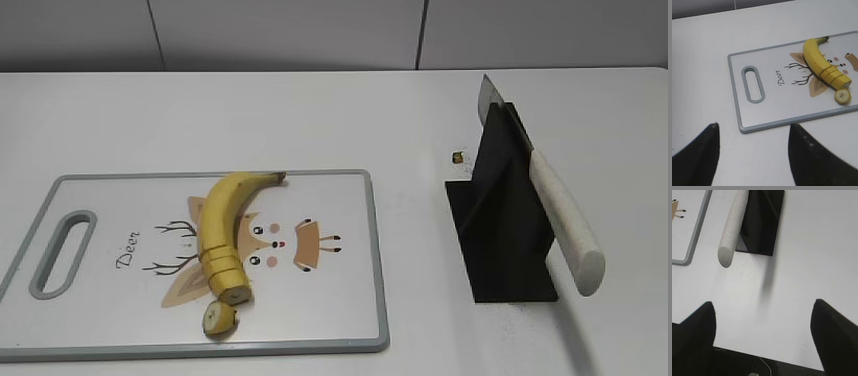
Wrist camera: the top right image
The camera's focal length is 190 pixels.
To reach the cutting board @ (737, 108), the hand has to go left.
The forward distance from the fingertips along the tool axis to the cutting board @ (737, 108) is 9.8 inches.
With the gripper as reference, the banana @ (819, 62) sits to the right.
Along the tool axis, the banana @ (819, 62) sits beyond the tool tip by 11.9 inches.
